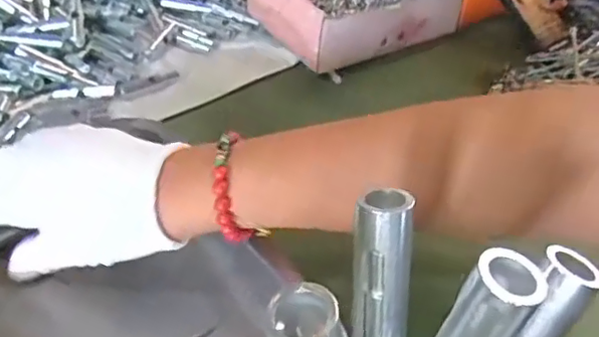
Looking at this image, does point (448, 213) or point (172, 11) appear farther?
point (172, 11)

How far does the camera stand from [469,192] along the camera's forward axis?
0.309 metres

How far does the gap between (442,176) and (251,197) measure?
105 millimetres

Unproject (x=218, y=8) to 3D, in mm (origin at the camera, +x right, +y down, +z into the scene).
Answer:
(-80, -160, 587)

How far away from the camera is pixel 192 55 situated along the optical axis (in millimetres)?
546

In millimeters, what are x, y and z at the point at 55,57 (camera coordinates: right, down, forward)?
(-205, -93, 503)

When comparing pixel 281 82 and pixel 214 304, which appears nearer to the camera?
pixel 214 304

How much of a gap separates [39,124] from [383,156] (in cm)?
27.9

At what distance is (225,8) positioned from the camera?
1.932ft

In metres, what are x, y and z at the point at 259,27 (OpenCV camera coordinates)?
(-0.038, -0.137, 0.568)

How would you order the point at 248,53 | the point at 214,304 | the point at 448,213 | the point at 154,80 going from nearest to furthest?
the point at 448,213 → the point at 214,304 → the point at 154,80 → the point at 248,53

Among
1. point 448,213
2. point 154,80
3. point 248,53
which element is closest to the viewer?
point 448,213

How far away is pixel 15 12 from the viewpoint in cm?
50.8

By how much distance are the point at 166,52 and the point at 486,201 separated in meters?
0.339

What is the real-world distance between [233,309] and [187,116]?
19.6cm

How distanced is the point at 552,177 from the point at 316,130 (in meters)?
0.127

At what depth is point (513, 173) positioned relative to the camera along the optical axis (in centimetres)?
29.7

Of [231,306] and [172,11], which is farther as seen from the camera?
[172,11]

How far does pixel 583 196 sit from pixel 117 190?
0.245 metres

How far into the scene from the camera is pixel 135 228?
328 mm

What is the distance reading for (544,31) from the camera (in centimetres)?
54.8

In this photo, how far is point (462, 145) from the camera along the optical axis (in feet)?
1.016

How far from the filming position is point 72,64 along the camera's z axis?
0.511 m
